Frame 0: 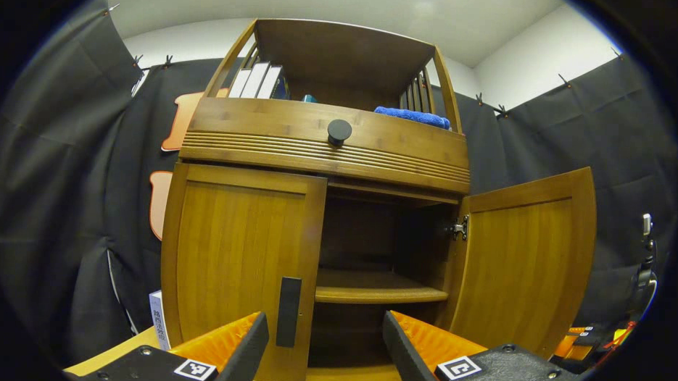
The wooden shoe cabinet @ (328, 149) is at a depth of 39.1 cm.
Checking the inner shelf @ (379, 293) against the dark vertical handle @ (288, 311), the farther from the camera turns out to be the inner shelf.
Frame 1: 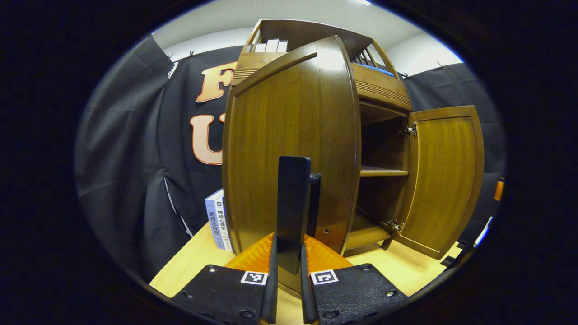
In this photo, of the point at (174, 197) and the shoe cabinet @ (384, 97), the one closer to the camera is the shoe cabinet @ (384, 97).
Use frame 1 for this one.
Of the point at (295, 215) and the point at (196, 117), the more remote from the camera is the point at (196, 117).
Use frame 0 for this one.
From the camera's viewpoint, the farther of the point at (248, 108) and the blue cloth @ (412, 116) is the blue cloth @ (412, 116).
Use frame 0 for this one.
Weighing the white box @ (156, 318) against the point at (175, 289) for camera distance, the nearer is the point at (175, 289).
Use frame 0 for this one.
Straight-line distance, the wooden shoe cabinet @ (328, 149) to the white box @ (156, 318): 61.6 cm.
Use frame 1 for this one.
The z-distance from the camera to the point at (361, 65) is 30.8 cm.
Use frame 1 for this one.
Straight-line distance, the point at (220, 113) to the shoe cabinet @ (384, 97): 71.3 cm.
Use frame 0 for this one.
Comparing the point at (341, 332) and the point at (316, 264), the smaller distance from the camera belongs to the point at (316, 264).
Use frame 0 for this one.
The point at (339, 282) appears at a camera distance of 46.4 cm.
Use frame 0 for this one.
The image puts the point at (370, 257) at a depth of 68.5 cm.
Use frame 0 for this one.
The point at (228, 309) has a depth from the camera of 32.0 cm.
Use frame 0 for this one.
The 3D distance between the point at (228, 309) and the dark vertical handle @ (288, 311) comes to 11.7 cm.
